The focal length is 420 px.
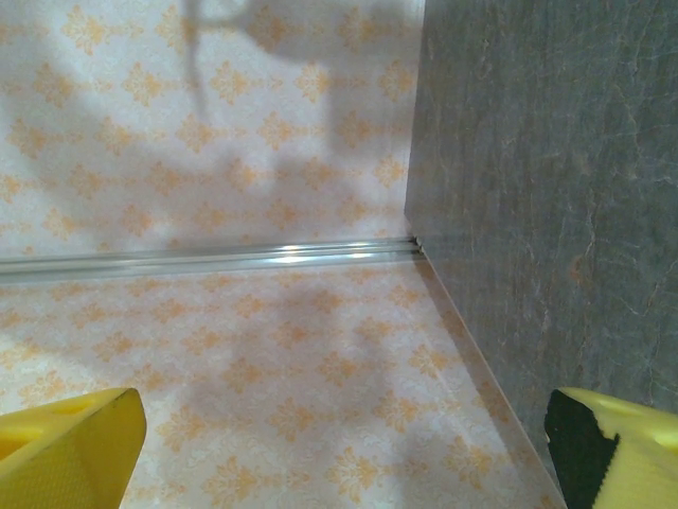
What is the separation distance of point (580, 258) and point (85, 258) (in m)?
0.74

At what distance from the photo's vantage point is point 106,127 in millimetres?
623

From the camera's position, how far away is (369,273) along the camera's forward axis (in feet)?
2.41

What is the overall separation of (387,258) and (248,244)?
25.3 cm

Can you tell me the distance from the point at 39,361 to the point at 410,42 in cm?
68.2

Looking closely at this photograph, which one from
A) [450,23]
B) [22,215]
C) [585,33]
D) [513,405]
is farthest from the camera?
[22,215]

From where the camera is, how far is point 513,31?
35.9cm

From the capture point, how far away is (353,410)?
1.616 feet

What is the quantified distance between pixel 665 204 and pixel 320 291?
0.52 metres

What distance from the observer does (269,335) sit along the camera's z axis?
60.1 cm

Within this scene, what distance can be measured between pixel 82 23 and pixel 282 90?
0.28 meters

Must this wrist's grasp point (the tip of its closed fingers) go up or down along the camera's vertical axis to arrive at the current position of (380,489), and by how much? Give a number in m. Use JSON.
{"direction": "down", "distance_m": 0.199}

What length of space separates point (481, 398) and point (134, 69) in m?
0.64

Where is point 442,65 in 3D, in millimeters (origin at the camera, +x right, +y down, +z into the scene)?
(138, -243, 529)

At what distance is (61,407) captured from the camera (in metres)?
0.08

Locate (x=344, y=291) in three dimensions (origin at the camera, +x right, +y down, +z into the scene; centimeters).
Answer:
(1.8, 5.9, 69.2)

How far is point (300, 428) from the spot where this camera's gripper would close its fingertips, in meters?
0.41

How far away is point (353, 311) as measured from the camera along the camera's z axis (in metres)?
0.65

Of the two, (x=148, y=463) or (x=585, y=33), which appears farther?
(x=148, y=463)

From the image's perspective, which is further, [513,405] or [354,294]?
[354,294]

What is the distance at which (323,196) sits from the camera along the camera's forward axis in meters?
0.72

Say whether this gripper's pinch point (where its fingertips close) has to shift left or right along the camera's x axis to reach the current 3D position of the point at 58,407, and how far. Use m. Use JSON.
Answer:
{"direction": "left", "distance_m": 0.056}

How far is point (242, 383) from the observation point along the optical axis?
1.725 ft

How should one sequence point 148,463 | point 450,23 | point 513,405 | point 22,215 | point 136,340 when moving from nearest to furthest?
point 513,405
point 148,463
point 450,23
point 136,340
point 22,215

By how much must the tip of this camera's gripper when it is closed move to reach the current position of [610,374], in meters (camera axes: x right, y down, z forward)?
(0.180, 0.043, 0.176)

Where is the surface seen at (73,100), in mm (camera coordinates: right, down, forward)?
(-377, -225, 598)

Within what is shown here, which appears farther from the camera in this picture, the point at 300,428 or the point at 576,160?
the point at 300,428
